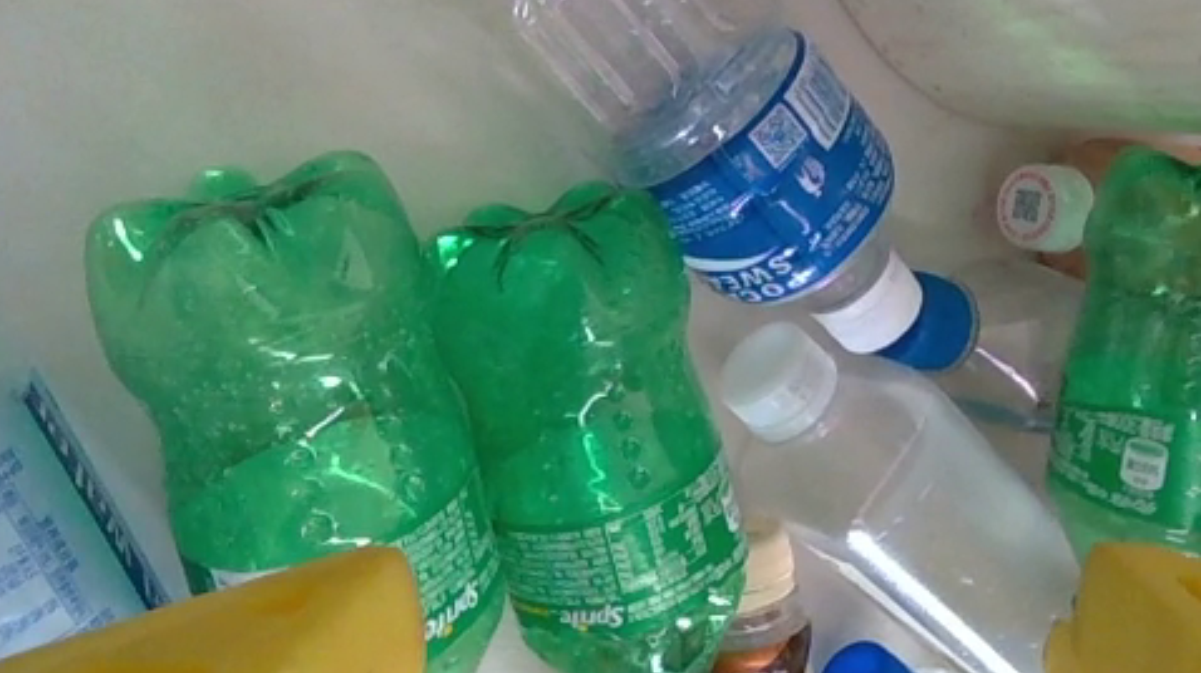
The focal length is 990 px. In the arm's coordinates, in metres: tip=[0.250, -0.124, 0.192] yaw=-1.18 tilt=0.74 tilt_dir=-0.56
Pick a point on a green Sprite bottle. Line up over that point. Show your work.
Green Sprite bottle: at (1199, 249)
Going straight down, the gripper lands at: (375, 394)
Offset right in the picture ≈ 0.195 m
Offset up in the picture ≈ 0.020 m
Picture right, in the arm's axes = (cos(yaw), sin(yaw)) = (cos(-1.18), sin(-1.18)) = (0.381, -0.925)
Picture up, in the arm's axes = (-sin(yaw), cos(yaw)) = (0.925, 0.381)
Move = offset right × picture right + offset up × picture up = 0.195 × (0.381, -0.925) + 0.020 × (0.925, 0.381) = (0.093, -0.173) m
Goal = tip + move = (0.250, -0.124) + (0.093, -0.173) = (0.343, -0.297) m
Distance to move = √(0.093² + (-0.173)²) = 0.196 m
Lined up before moving (within 0.02 m)? 0.196 ≥ 0.02, so no
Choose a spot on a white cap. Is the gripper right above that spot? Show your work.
White cap: at (782, 380)
Going straight down, the gripper lands at: (375, 394)
Offset right in the picture ≈ 0.114 m
Offset up in the picture ≈ -0.015 m
Picture right, in the arm's axes = (cos(yaw), sin(yaw)) = (cos(-1.18), sin(-1.18)) = (0.381, -0.925)
Picture up, in the arm's axes = (-sin(yaw), cos(yaw)) = (0.925, 0.381)
Move = offset right × picture right + offset up × picture up = 0.114 × (0.381, -0.925) + (-0.015) × (0.925, 0.381) = (0.030, -0.111) m
Goal = tip + move = (0.250, -0.124) + (0.030, -0.111) = (0.280, -0.235) m
Distance to move = √(0.030² + (-0.111)²) = 0.115 m
Lined up (within 0.02 m)? 0.115 ≥ 0.02, so no
